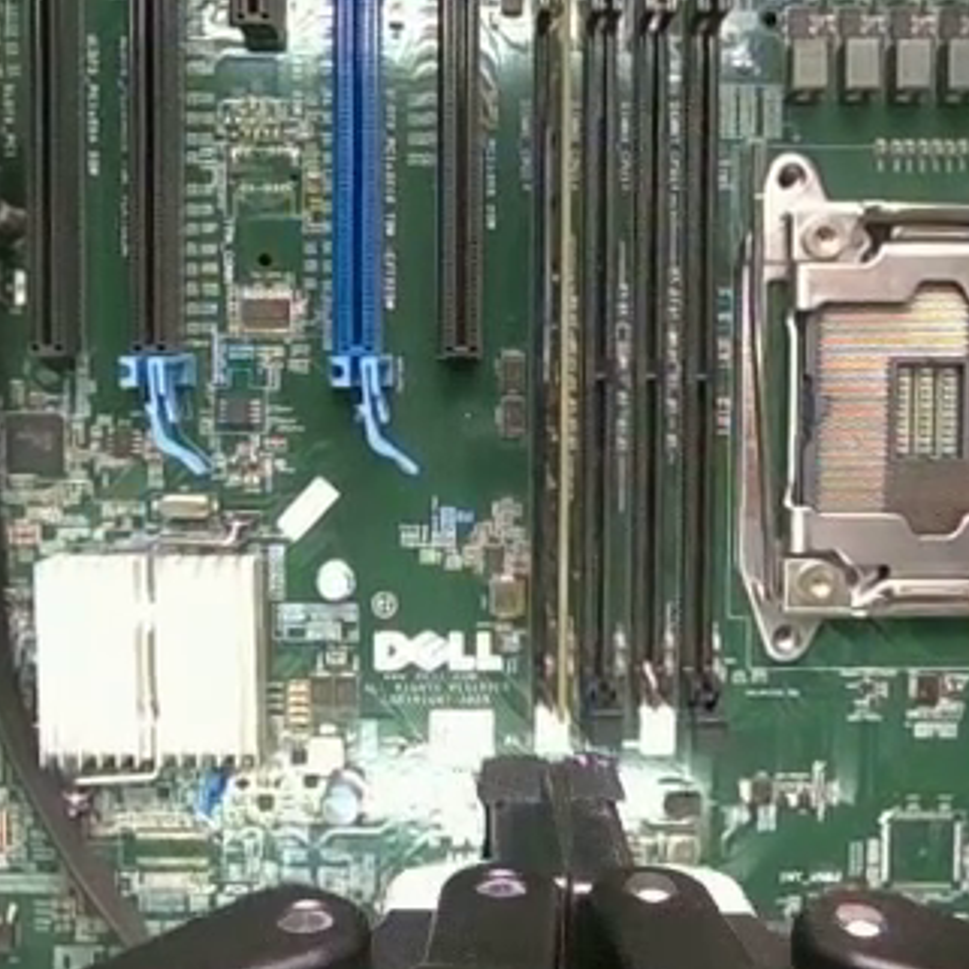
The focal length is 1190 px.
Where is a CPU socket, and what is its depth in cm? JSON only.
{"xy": [922, 342], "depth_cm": 24.4}
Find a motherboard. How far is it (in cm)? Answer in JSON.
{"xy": [581, 318], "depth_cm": 24.4}
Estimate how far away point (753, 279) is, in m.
0.23
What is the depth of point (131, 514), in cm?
24.7
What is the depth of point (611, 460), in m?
0.24
